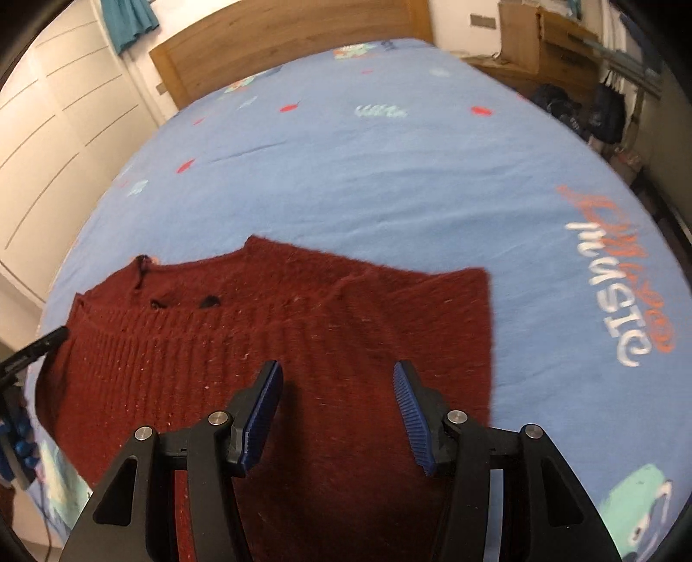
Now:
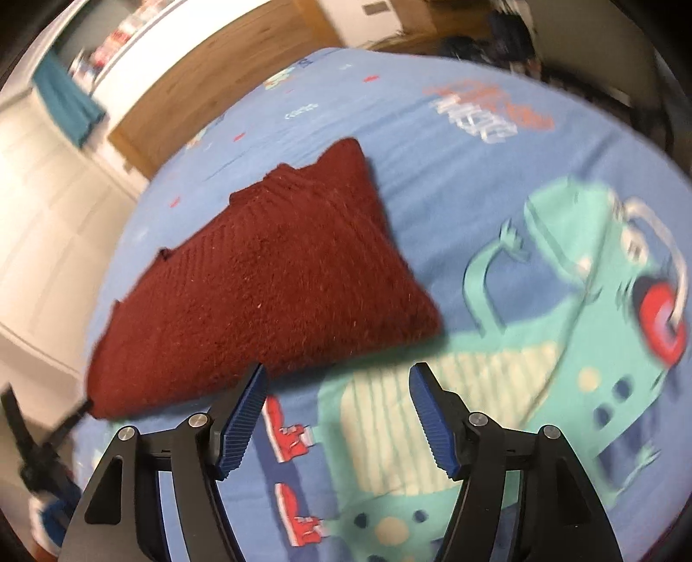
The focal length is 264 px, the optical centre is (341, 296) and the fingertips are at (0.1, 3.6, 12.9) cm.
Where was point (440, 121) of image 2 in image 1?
[579, 275]
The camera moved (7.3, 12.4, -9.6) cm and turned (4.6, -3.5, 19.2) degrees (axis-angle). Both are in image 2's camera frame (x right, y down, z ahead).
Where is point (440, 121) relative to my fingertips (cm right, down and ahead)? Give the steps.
Same point in image 1: (579, 275)
Lens distortion: too large to triangulate
Depth: about 22.5 cm
Right of the camera: about 10.7 cm
Down from the camera: about -18.9 cm
Offset = (right, down, depth) - fingertips = (10.7, -18.9, 22.5) - (0.1, 3.6, 12.9) = (10.6, -22.5, 9.6) cm
Between the fingers? no
